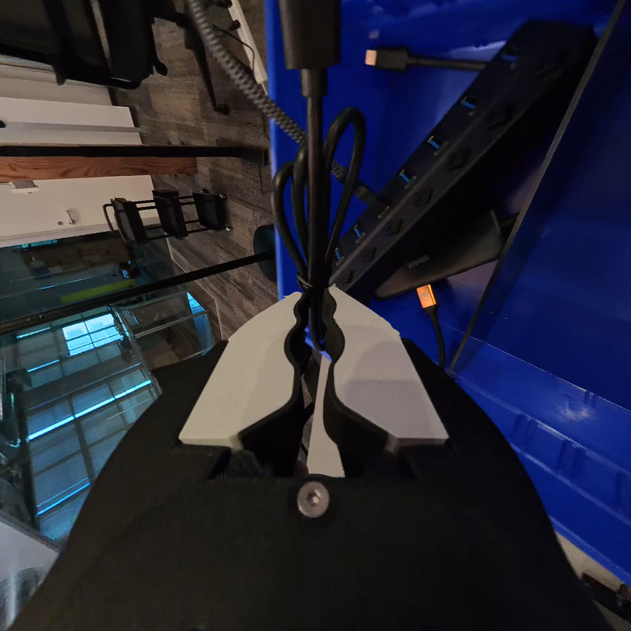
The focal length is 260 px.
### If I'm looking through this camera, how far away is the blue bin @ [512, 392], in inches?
7.2 inches

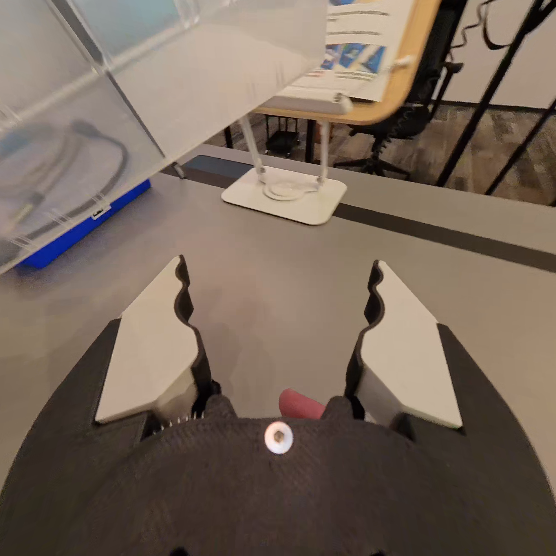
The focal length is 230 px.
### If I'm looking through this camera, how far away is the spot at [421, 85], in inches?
61.9 inches

